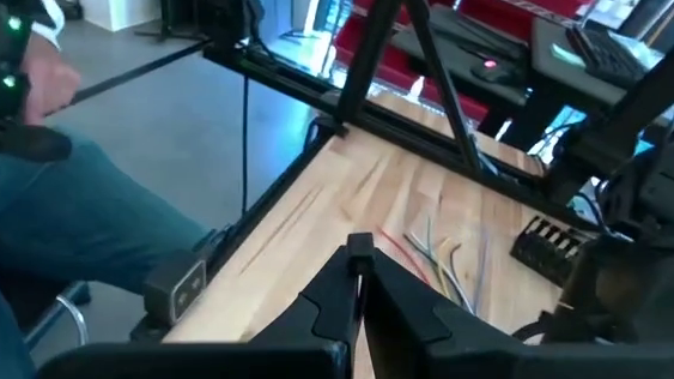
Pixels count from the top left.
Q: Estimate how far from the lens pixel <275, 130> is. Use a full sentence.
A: Along the camera's viewing axis, pixel <275, 130> is 210.2 centimetres out.
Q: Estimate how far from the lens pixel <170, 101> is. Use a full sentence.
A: Along the camera's viewing axis, pixel <170, 101> is 203.1 centimetres out.
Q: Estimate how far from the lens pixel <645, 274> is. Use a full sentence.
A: Along the camera's viewing axis, pixel <645, 274> is 24.5 centimetres out.
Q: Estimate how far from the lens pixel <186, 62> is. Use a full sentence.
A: Along the camera's viewing axis, pixel <186, 62> is 239.0 centimetres out.
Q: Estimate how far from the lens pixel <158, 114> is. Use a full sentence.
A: Along the camera's viewing axis, pixel <158, 114> is 192.3 centimetres out.
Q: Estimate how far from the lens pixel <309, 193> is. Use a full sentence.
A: Along the camera's viewing axis, pixel <309, 193> is 49.6 centimetres out.
